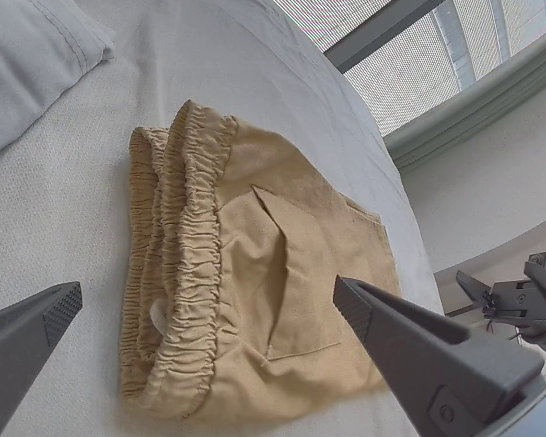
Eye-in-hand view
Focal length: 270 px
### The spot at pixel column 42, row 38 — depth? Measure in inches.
3.5 inches.

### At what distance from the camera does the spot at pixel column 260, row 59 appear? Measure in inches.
16.0 inches.

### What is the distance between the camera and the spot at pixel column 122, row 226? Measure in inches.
5.5 inches.

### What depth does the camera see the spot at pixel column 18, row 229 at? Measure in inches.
3.6 inches.

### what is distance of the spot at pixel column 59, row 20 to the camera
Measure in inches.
3.8 inches.

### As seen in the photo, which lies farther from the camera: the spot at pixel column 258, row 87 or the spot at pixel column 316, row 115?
The spot at pixel column 316, row 115.

